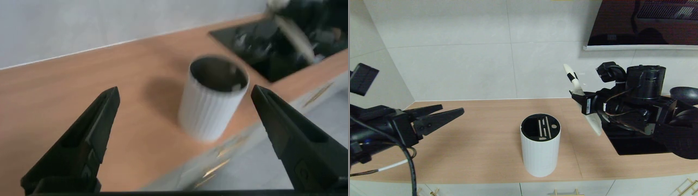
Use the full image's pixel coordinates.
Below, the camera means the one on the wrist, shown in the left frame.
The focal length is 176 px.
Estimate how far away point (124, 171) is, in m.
0.444
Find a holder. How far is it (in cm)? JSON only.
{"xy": [211, 103], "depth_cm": 38.2}
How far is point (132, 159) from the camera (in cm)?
46.6
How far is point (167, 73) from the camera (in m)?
0.706
